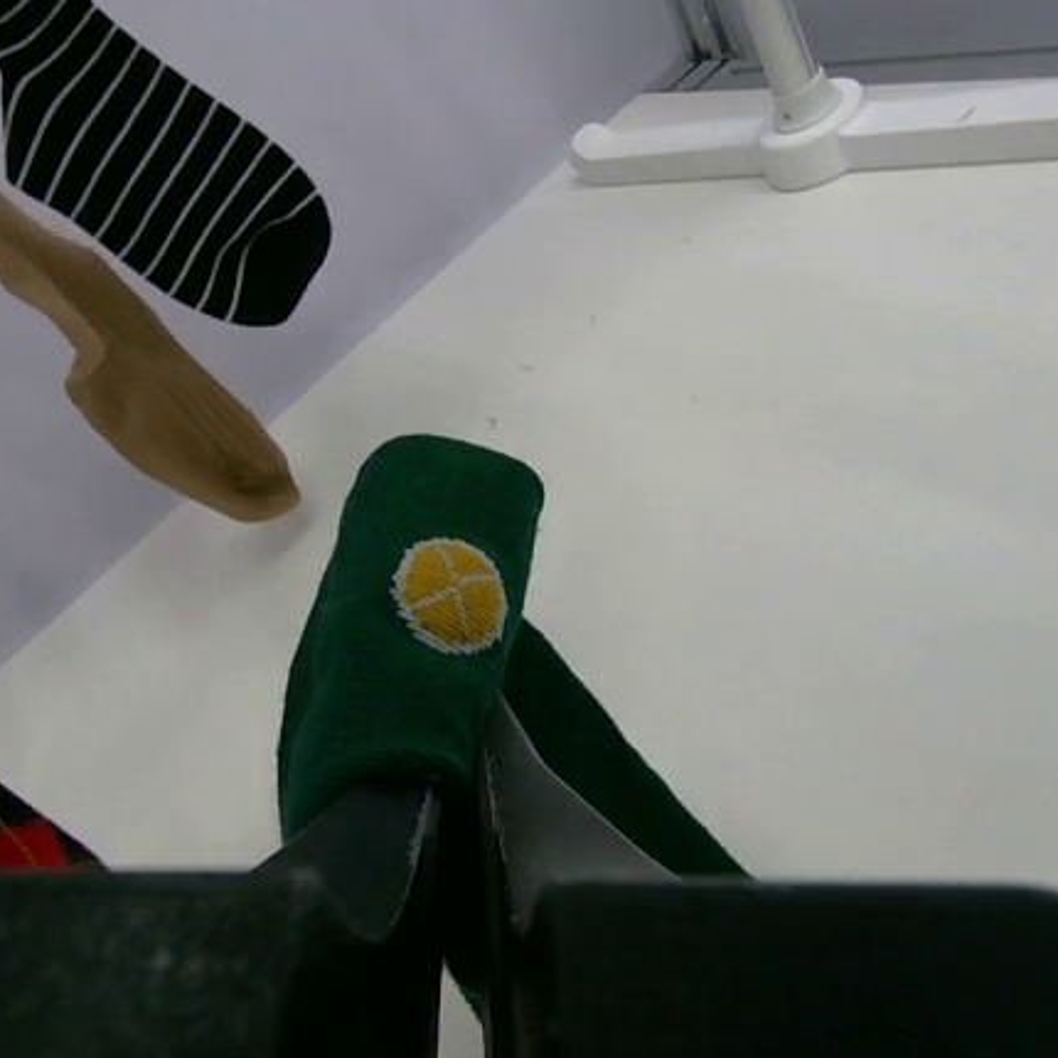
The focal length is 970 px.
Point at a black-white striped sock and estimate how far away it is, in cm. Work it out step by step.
Location: (207, 210)
Opposite edges: (71, 218), (178, 77)
Apparent span = √((178 - 71)² + (218 - 77)²) = 177 px
Actual span ≈ 7.2 cm
Depth = focal length × actual span / apparent span = 970 × 7.2 / 177 = 39.5 cm
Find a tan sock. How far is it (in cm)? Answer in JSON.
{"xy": [158, 424], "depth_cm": 45.4}
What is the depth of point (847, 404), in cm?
38.1
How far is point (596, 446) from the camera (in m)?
0.448
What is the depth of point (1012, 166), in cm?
42.2
